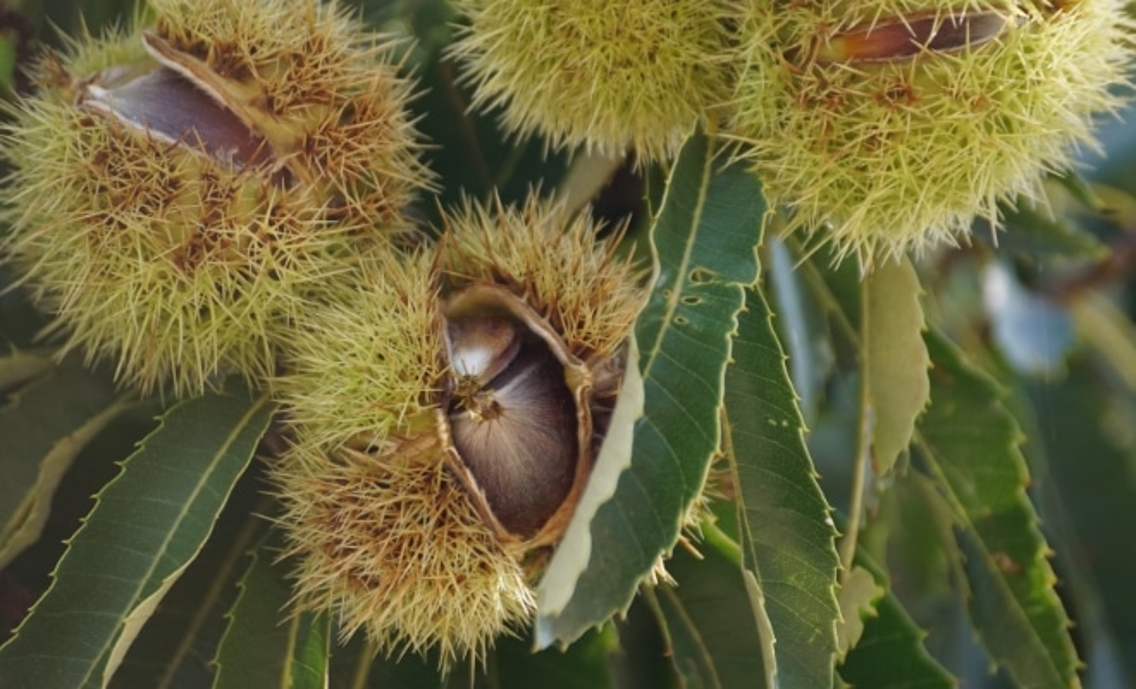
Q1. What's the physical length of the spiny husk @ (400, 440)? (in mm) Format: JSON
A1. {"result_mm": 73}

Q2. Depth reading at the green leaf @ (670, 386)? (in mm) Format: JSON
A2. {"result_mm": 277}

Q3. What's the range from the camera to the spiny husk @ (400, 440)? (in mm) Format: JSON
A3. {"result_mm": 292}

